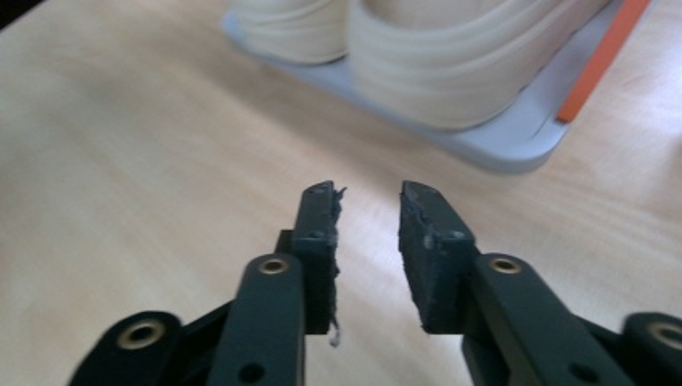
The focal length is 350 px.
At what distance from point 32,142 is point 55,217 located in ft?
0.278

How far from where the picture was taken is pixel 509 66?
0.469 ft

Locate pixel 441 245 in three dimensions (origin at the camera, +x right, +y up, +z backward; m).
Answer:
(0.022, -0.011, -0.076)

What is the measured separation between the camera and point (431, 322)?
8.1 cm

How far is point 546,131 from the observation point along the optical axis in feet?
0.522

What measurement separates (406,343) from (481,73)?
0.370 feet

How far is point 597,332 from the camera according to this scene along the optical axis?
0.064m

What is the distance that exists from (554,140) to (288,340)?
15.3 cm

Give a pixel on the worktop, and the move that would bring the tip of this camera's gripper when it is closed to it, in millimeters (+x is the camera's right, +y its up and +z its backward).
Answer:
(119, 160), offset (-153, 28, -115)

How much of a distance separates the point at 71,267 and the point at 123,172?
62mm

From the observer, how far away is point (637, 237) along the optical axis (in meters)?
0.141

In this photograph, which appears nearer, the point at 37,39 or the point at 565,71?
the point at 565,71

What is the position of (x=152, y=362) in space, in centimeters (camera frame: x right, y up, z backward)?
(-2.8, -2.6, -5.2)

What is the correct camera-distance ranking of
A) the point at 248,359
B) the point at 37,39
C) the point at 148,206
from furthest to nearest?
the point at 37,39
the point at 148,206
the point at 248,359

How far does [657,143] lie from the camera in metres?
0.158

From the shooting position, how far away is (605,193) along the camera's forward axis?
152 mm

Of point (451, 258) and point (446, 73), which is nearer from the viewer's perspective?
point (451, 258)

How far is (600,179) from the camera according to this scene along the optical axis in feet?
0.509
